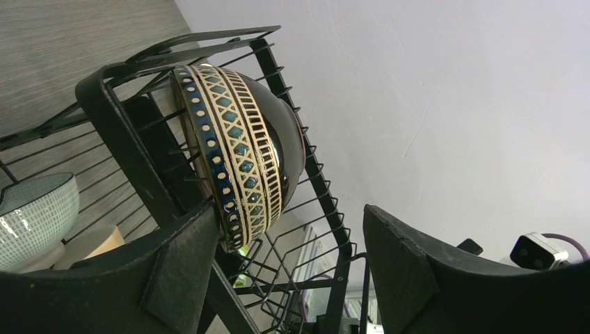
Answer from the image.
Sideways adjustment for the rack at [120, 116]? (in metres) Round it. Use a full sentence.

Seen from the wrist camera, the rack at [120, 116] is offset from the fingertips by 0.08 m to the left.

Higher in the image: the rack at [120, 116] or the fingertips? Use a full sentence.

In the image, the rack at [120, 116] appears higher than the fingertips.

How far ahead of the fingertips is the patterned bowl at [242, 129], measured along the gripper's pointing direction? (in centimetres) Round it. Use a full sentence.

The remaining forward travel before the fingers are even with the patterned bowl at [242, 129] is 2 cm.

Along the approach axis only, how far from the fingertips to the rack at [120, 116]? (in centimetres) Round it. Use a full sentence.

Ignoring sideways offset, the rack at [120, 116] is ahead of the fingertips along the approach axis by 2 cm.

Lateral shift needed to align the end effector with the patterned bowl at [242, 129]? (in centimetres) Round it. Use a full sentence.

I need to move sideways to line up with the patterned bowl at [242, 129], and the move is 2 cm to the left.

